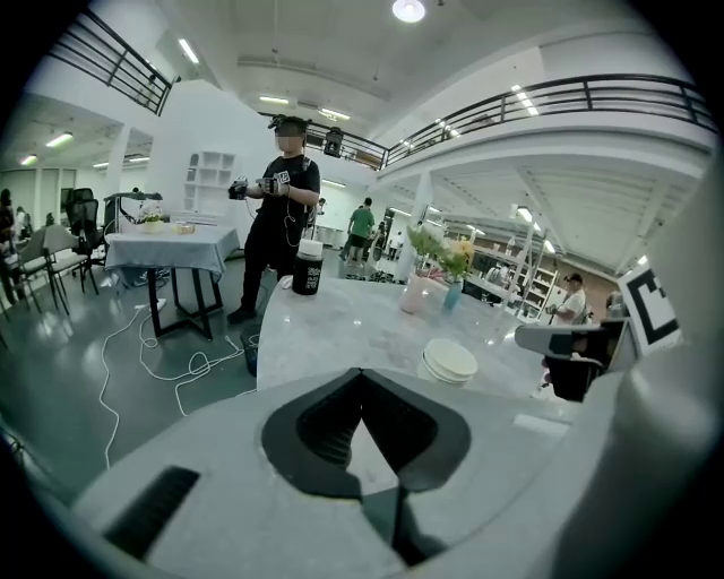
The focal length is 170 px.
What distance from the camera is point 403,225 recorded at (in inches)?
202.19

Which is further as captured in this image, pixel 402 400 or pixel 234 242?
pixel 234 242

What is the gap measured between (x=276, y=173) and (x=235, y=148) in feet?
9.039

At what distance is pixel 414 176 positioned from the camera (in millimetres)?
3303

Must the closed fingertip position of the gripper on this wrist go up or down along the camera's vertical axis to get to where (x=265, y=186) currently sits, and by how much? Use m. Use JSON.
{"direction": "up", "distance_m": 0.623}

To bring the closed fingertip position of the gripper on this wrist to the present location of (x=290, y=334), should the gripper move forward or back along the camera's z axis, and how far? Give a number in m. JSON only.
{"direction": "forward", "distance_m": 0.211}

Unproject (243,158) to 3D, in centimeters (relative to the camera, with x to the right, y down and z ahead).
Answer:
(-212.8, -227.6, 230.0)

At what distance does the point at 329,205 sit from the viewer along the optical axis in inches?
196.93

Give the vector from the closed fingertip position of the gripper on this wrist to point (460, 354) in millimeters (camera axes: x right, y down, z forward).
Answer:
(132, 45, 102)

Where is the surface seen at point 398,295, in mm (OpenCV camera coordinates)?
(153, 46, 699)

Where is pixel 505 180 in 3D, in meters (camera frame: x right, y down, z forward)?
(2.600, -1.900, 2.272)

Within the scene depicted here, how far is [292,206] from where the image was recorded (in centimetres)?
100.9

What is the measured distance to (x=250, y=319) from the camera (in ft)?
4.503

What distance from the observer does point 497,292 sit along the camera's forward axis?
1757mm

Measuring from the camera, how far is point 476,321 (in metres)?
0.633

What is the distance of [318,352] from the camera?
296 mm

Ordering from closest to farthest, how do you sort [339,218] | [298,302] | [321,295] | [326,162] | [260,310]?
1. [298,302]
2. [321,295]
3. [260,310]
4. [326,162]
5. [339,218]

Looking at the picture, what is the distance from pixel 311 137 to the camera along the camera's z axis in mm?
3774

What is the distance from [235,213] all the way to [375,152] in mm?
4159

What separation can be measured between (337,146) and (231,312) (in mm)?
5041

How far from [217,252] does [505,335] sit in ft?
4.678

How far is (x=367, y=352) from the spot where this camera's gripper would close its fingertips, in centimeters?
23.5

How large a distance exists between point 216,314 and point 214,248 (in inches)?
34.74

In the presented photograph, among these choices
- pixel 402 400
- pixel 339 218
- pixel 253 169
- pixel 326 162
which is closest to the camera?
pixel 402 400

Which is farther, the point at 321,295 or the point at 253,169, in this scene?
the point at 253,169

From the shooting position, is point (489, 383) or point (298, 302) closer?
point (489, 383)

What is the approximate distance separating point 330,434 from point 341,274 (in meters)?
3.333
